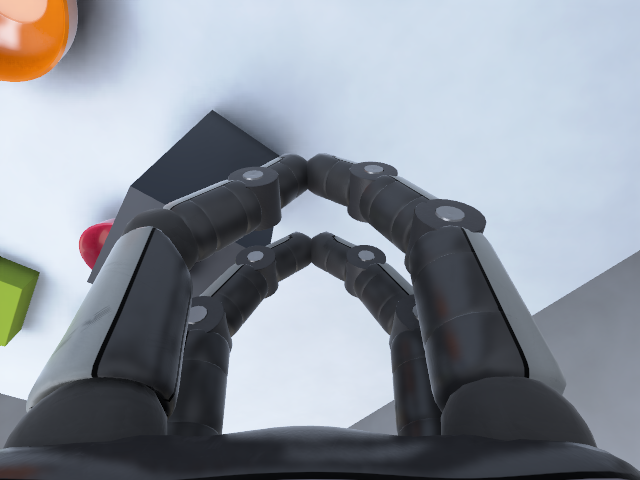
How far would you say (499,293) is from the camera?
5.8 centimetres

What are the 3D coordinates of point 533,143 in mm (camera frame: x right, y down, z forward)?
(236, -107, 350)

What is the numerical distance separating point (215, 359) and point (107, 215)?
1.268ft

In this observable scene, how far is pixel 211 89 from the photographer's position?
0.31 m

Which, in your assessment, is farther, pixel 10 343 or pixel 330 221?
pixel 10 343

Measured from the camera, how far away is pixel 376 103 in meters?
0.32

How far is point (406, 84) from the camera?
0.31 meters

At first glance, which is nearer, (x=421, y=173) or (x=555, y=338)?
(x=421, y=173)

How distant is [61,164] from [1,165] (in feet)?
0.22

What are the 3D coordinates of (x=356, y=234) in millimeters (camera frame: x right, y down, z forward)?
(48, -7, 416)

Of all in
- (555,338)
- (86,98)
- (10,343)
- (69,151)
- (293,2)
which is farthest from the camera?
(555,338)

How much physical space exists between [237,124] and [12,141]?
24.2cm

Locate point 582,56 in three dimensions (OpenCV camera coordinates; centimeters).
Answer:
(25.0, -17.5, 30.2)

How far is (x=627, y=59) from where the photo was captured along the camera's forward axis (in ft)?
1.00

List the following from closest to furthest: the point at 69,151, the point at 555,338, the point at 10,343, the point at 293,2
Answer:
the point at 293,2 < the point at 69,151 < the point at 10,343 < the point at 555,338

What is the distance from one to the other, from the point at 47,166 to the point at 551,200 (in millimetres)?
593

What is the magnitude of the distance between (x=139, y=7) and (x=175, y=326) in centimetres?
33.2

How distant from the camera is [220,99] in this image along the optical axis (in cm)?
31.8

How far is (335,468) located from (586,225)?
51.9cm

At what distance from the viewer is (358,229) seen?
411 millimetres

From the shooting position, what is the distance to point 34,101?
1.036 ft

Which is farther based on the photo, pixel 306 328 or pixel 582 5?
pixel 306 328

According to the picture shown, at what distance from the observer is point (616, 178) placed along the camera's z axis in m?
0.38
